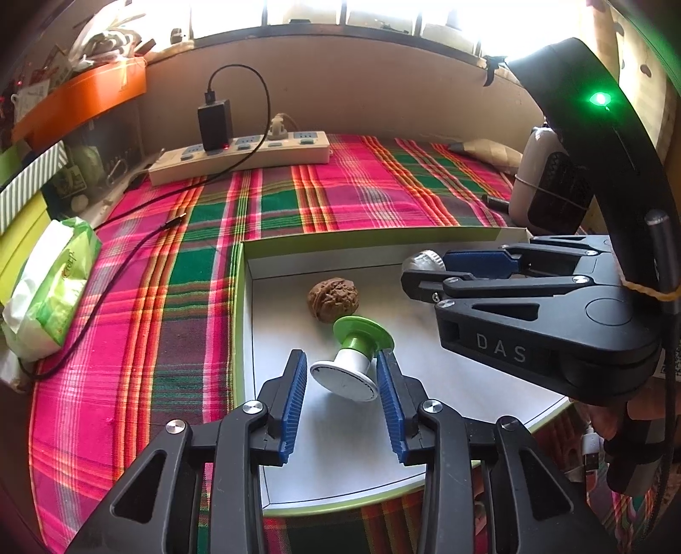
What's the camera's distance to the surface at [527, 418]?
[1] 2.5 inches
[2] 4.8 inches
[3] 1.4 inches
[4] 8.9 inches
[2] 4.8 inches

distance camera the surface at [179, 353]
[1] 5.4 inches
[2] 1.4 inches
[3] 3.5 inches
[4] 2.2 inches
[1] 5.4 inches

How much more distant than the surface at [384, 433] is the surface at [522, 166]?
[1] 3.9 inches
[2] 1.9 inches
[1] 3.9 inches

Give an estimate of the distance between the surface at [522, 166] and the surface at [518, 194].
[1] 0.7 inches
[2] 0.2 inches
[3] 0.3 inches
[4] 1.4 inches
[4] 1.4 inches

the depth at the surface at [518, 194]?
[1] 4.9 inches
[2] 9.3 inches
[2] 9.3 inches

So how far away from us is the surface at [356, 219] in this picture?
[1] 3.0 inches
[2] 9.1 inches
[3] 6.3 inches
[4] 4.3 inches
[2] 9.1 inches

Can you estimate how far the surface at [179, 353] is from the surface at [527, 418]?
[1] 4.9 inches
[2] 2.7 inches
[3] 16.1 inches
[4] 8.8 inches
[4] 8.8 inches

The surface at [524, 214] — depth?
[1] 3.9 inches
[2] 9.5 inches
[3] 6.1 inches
[2] 9.5 inches

